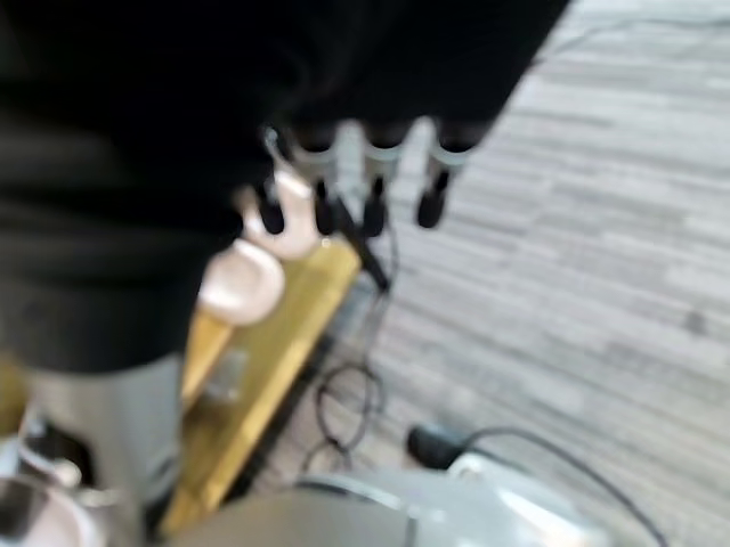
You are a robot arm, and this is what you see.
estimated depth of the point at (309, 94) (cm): 6.1
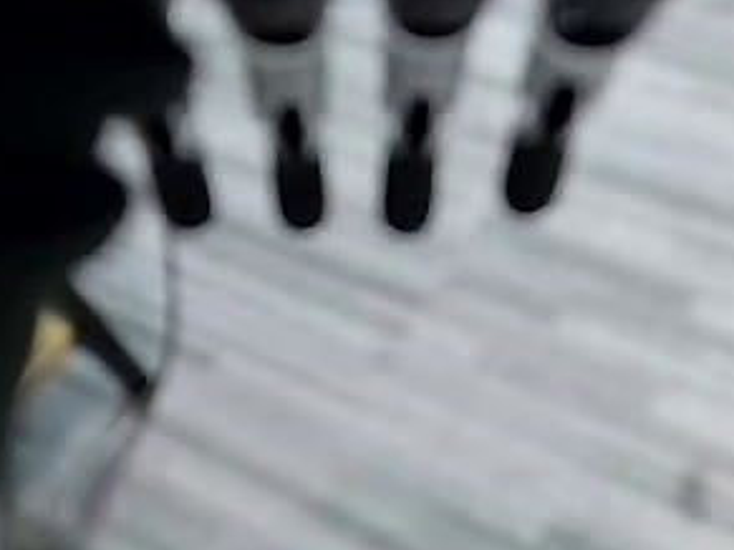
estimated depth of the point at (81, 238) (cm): 6.4
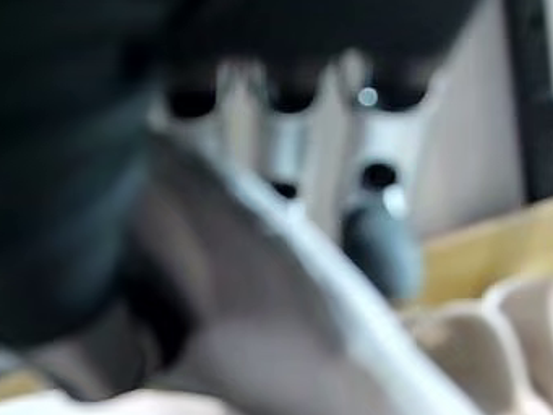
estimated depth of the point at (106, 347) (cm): 8.5
